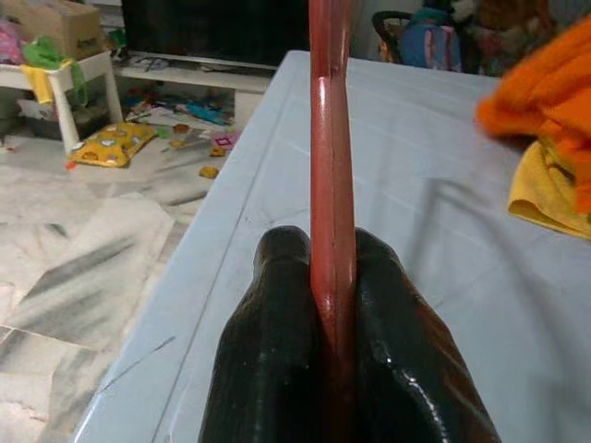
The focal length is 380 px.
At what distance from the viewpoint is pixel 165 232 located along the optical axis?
1.36m

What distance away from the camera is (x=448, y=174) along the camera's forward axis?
362mm

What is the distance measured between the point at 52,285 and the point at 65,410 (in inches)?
16.39

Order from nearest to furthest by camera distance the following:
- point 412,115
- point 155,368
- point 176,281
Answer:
point 155,368 < point 176,281 < point 412,115

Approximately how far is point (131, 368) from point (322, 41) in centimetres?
16.1

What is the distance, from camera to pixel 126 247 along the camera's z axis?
1.27 meters

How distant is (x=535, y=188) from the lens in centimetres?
29.0

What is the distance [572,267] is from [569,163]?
85 mm

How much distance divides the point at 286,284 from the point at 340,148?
34 mm

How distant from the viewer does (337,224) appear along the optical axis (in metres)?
0.07

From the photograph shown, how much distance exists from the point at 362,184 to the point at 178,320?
198mm

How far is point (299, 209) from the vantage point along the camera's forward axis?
29.1cm

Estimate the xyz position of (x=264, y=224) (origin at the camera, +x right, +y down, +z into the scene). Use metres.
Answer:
(-0.025, 0.002, 0.270)

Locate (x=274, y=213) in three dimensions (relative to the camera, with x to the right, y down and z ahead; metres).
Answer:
(-0.019, -0.006, 0.283)

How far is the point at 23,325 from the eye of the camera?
1.00m

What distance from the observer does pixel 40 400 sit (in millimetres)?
853

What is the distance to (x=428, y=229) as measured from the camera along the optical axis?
0.28 meters

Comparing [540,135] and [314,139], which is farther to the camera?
[540,135]

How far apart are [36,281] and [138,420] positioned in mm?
1212

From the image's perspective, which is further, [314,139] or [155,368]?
[155,368]

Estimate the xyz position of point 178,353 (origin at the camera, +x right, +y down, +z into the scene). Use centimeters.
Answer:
(-5.8, 6.4, 18.1)

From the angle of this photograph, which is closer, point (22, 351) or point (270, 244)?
point (270, 244)

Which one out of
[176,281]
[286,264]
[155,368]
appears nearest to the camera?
[286,264]
